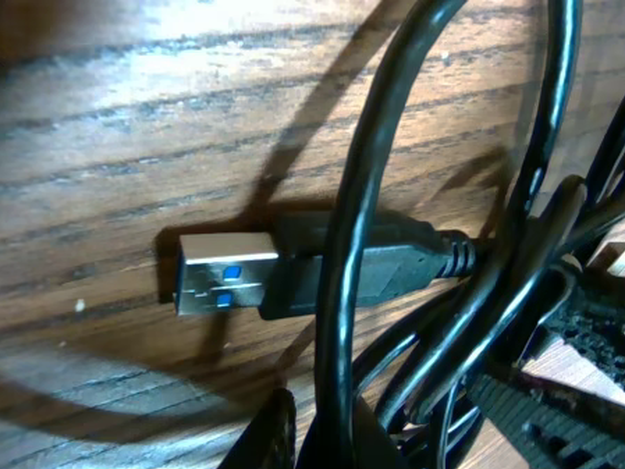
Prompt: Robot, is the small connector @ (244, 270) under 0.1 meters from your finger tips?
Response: Yes

